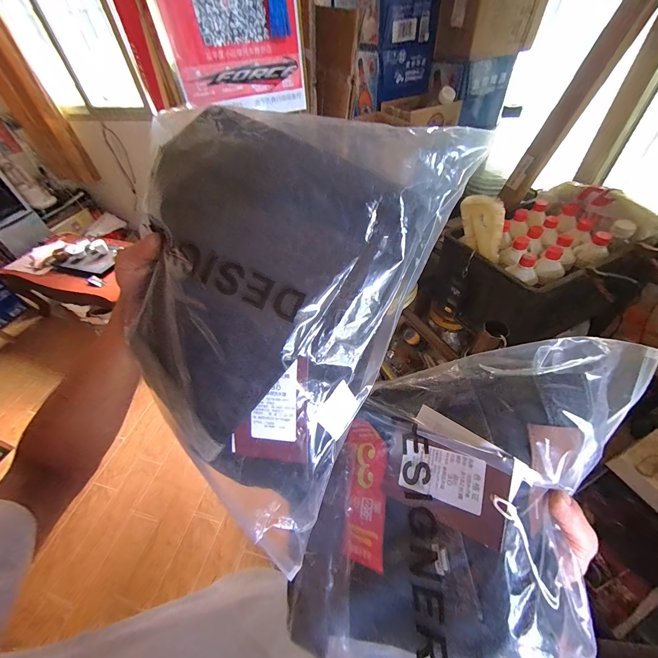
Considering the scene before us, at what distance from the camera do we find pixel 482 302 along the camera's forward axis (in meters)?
0.713

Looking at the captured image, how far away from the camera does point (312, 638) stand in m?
0.302

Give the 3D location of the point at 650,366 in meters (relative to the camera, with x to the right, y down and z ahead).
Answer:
(0.285, 0.033, 0.265)

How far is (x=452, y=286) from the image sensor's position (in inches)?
28.40

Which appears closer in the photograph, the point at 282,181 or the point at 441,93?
the point at 282,181

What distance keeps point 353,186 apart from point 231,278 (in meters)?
0.118

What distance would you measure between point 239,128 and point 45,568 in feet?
6.431

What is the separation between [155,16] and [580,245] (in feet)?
2.893

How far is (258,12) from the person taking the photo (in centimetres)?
45.9

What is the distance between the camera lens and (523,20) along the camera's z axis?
2.370ft

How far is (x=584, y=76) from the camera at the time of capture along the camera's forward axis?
652mm

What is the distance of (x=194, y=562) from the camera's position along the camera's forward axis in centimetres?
127.5

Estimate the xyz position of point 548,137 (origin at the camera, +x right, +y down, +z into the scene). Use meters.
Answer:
(0.526, -0.460, 0.716)

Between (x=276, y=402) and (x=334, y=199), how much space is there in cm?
17.1

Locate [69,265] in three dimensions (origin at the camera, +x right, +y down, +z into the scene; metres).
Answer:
(-1.918, -0.472, 2.205)

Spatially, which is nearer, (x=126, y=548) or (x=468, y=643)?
(x=468, y=643)

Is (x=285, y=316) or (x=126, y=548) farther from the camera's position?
(x=126, y=548)

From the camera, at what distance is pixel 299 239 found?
0.239m

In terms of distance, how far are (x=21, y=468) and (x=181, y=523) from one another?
1.357m

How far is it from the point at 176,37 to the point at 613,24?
835mm

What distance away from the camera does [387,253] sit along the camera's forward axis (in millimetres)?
235

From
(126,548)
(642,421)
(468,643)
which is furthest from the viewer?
(126,548)

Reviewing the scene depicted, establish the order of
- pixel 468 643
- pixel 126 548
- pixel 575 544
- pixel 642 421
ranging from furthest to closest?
1. pixel 126 548
2. pixel 642 421
3. pixel 575 544
4. pixel 468 643
